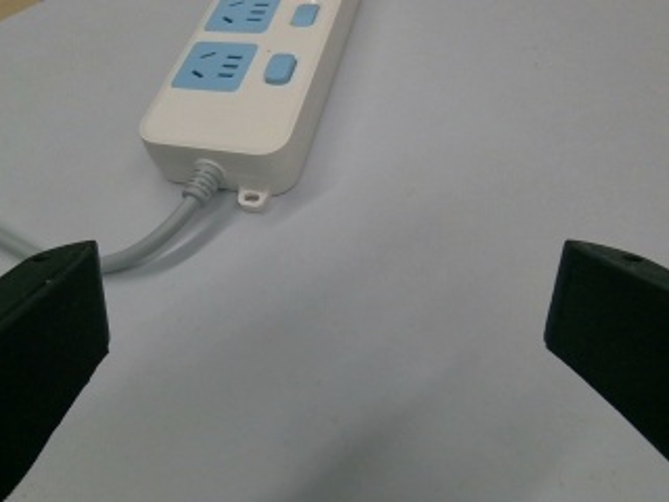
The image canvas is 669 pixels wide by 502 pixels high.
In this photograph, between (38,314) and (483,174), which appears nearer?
(38,314)

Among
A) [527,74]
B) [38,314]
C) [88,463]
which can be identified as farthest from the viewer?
[527,74]

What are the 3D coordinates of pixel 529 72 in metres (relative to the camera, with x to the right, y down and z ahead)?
(0.096, -0.088, 0.233)

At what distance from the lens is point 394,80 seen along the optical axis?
0.775 ft

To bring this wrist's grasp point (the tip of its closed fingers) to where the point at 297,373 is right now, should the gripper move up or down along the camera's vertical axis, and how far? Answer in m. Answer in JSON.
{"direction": "down", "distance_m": 0.037}

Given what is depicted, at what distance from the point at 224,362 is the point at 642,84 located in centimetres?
22.6

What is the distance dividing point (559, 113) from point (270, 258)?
0.148 metres

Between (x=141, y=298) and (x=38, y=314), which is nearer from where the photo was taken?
(x=38, y=314)

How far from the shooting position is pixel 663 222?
0.185 meters

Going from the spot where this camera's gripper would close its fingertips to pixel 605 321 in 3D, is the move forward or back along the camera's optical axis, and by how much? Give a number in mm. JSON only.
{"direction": "back", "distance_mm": 29}

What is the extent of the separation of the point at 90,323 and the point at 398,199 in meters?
0.141

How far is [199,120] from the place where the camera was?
191mm

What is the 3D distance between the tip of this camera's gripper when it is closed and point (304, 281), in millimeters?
69

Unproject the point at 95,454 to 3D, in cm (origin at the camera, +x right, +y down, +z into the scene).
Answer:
(-8.4, 7.2, 15.0)

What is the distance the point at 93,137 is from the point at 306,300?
155 mm

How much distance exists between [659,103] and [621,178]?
0.163ft

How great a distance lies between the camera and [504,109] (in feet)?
0.724

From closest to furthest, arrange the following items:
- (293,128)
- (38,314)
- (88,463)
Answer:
(38,314), (88,463), (293,128)

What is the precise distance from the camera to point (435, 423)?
0.495 ft

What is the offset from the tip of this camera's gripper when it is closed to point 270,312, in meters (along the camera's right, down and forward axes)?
(-0.025, 0.017, 0.061)

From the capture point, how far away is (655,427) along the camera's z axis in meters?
0.077

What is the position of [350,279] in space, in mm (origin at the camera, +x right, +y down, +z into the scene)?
(6, 11, 179)

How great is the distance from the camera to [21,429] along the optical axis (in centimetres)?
6.4

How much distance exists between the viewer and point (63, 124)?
0.240 meters

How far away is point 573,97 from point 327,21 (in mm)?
122

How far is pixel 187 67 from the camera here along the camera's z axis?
20.9 centimetres

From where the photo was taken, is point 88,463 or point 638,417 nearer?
point 638,417
